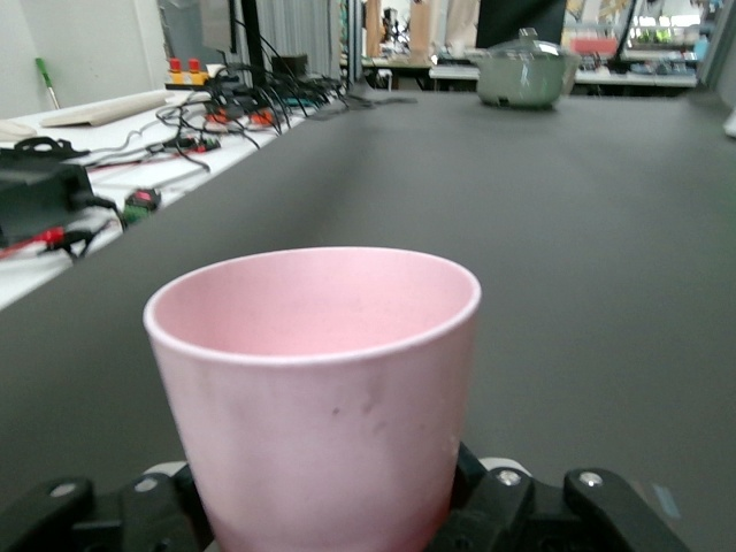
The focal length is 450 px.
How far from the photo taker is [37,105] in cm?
234.1

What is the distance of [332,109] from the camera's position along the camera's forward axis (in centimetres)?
120.5

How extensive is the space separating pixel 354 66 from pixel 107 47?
5.074ft

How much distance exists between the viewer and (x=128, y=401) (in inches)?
9.99

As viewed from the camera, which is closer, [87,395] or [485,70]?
[87,395]

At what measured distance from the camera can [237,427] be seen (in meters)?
0.09

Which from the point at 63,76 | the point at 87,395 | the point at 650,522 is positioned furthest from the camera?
the point at 63,76

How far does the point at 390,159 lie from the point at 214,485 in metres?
0.70

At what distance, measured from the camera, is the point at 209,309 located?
141 millimetres

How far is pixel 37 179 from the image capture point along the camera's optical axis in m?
0.46

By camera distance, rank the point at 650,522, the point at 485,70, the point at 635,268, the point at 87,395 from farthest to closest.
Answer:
the point at 485,70 → the point at 635,268 → the point at 87,395 → the point at 650,522

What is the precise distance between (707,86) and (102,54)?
269.2 centimetres

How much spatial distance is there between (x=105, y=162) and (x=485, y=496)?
0.82 meters

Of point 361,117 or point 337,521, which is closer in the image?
point 337,521

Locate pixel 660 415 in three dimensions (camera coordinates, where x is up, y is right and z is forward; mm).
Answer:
(-76, 163, 248)

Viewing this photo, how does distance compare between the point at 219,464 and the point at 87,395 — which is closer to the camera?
the point at 219,464

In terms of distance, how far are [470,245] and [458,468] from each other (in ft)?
1.11

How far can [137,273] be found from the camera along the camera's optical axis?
1.275 ft

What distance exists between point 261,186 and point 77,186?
21.4 cm

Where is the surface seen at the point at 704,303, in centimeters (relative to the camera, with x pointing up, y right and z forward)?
(-1.8, 26.7, 35.5)

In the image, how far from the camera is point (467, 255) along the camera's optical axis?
42.5 centimetres

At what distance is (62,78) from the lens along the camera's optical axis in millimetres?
2380

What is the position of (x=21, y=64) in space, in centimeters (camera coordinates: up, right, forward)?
(109.3, -177.2, 224.2)
